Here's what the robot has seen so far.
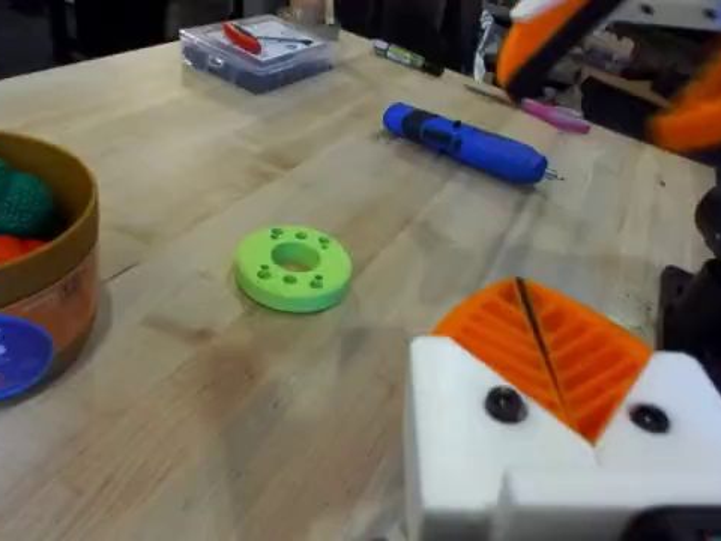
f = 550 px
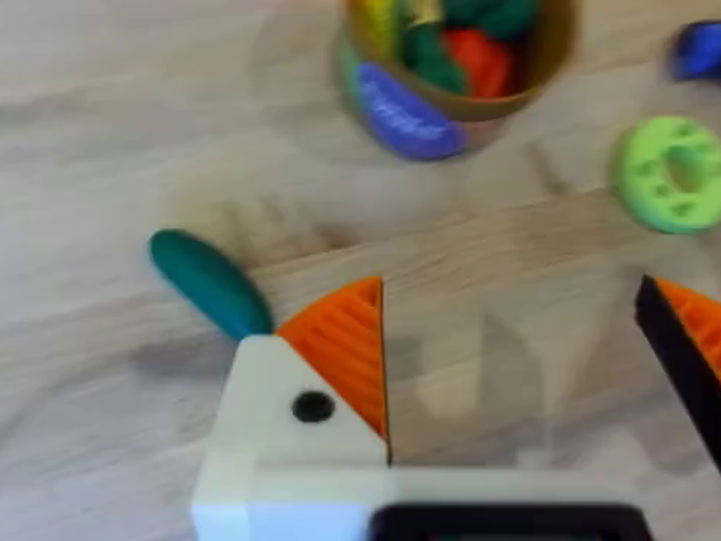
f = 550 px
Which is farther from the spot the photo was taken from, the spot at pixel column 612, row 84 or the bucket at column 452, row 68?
the spot at pixel column 612, row 84
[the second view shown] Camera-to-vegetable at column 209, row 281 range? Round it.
31 cm
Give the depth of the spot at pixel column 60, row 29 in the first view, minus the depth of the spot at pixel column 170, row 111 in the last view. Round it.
214 cm
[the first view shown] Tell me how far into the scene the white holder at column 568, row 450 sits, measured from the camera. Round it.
10 cm
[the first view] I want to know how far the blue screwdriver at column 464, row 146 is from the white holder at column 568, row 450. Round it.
58 cm
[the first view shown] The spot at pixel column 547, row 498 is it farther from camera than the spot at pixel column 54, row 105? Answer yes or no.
no
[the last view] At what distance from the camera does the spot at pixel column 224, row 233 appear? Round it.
35 cm
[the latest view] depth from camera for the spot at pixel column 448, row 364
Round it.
35 cm
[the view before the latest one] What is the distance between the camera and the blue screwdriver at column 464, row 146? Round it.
65 cm
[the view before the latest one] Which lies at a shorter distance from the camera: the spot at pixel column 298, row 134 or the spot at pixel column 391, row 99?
the spot at pixel column 298, row 134
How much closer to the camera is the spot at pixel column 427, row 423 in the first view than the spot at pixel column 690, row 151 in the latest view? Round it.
30 cm
